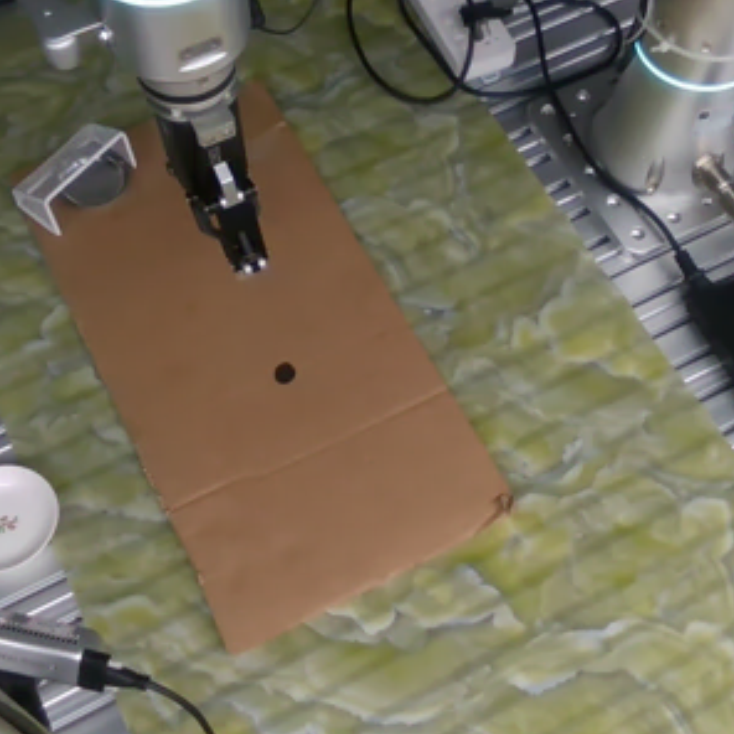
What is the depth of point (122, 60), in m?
0.740
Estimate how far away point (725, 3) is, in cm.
98.6
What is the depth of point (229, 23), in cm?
72.3
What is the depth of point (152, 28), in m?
0.699
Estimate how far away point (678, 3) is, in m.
1.012
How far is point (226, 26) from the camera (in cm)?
72.2
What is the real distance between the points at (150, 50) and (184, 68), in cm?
2.5
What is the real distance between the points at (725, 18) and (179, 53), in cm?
51.8
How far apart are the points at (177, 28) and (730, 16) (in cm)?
52.6
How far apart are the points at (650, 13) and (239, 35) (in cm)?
47.0
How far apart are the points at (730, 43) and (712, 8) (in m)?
0.046
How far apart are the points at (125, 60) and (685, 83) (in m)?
0.564
